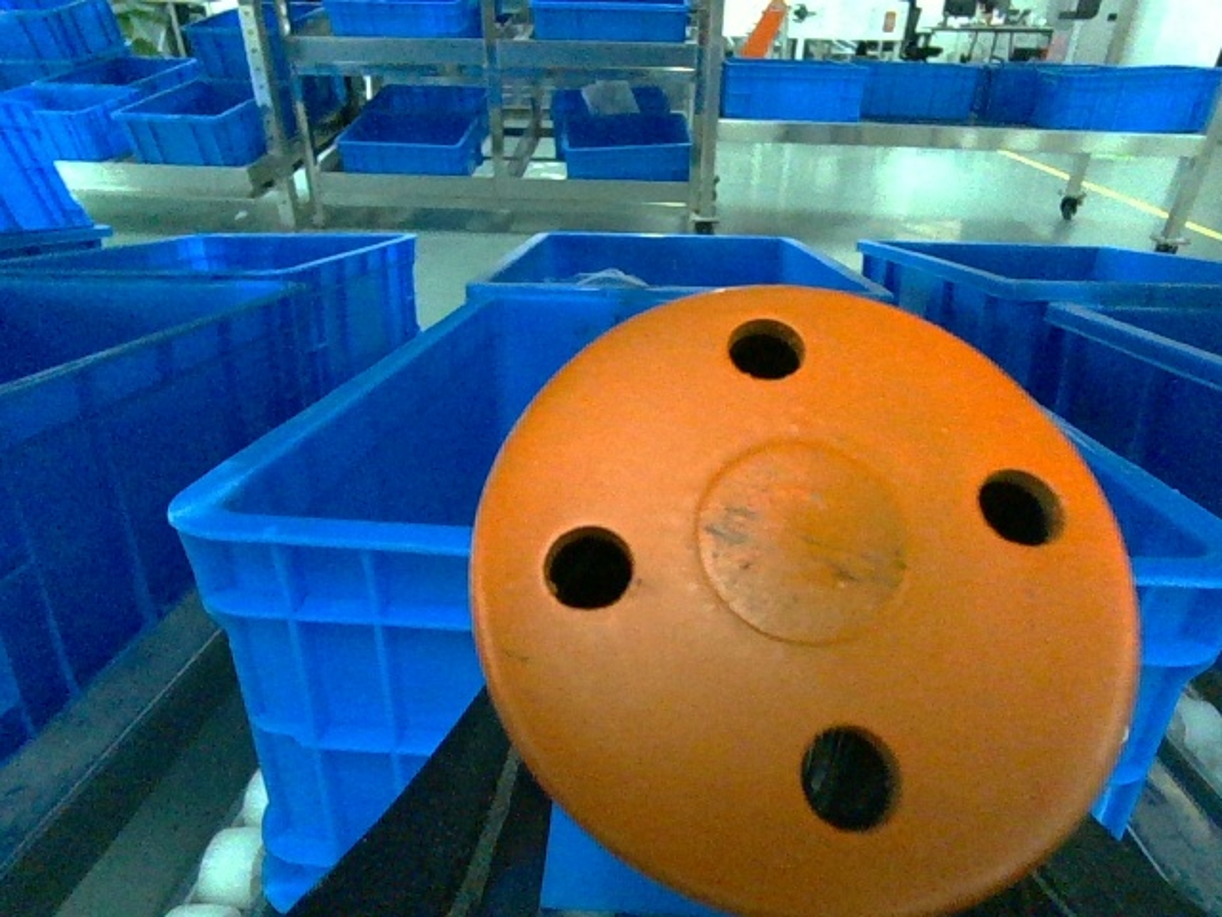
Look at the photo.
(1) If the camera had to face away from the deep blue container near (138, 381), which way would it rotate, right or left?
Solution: right
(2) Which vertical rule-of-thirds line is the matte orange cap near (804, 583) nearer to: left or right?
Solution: right
